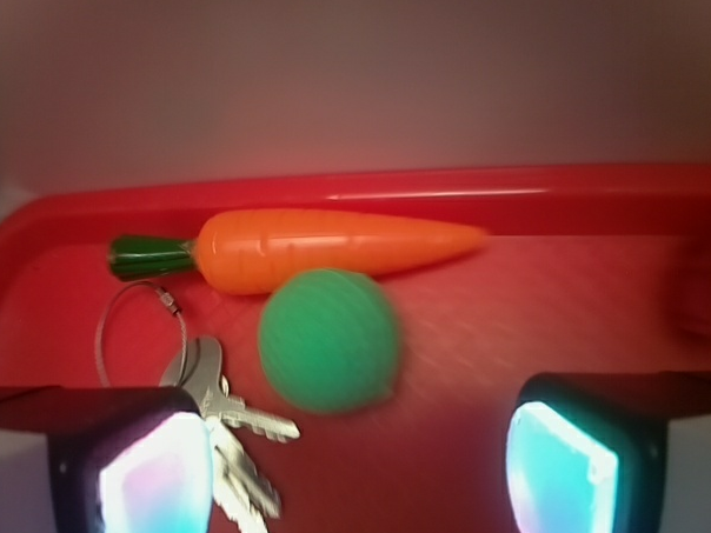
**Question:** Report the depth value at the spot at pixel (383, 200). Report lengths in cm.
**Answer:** Approximately 15.3 centimeters.

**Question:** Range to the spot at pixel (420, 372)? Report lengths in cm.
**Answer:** Looks like 14.7 centimeters.

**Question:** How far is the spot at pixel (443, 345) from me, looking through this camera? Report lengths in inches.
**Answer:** 5.8 inches.

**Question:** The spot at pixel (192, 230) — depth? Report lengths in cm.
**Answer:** It's about 17.4 centimeters away.

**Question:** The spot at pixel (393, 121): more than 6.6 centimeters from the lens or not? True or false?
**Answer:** true

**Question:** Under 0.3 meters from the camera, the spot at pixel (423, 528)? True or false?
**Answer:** true

